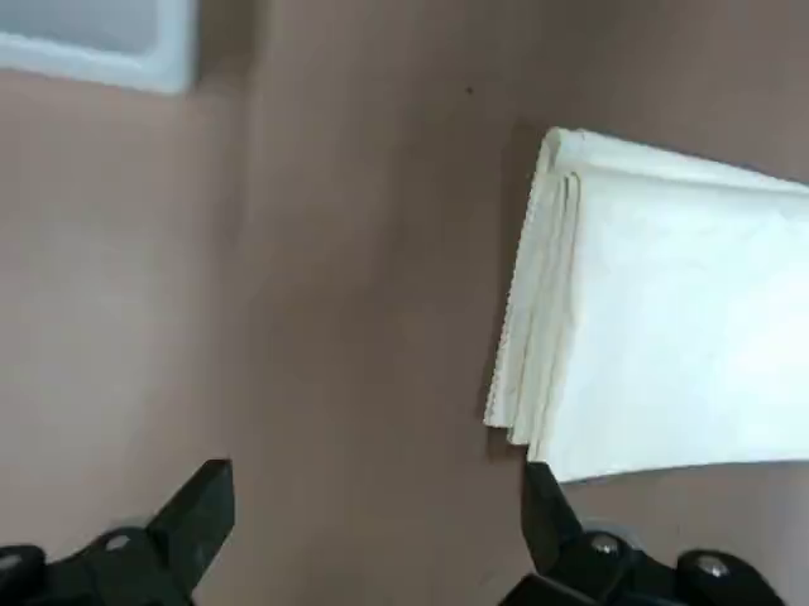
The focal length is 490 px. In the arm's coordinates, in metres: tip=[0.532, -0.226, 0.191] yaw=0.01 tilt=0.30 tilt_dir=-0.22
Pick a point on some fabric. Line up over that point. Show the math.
Fabric: at (652, 352)
Going straight down, the gripper lands at: (319, 333)
Error right in the picture ≈ 0.260 m
Error up in the picture ≈ -0.030 m
Picture right, in the arm's axes = (cos(yaw), sin(yaw)) = (cos(0.01), sin(0.01)) = (1.000, 0.010)
Picture up, in the arm's axes = (-sin(yaw), cos(yaw)) = (-0.010, 1.000)
Move = error right × picture right + error up × picture up = 0.260 × (1.000, 0.010) + (-0.030) × (-0.010, 1.000) = (0.260, -0.027) m
Goal = tip + move = (0.532, -0.226) + (0.260, -0.027) = (0.792, -0.253) m
Length of the move = √(0.260² + (-0.027)²) = 0.261 m
Lined up already (within 0.02 m)? 0.261 ≥ 0.02, so no
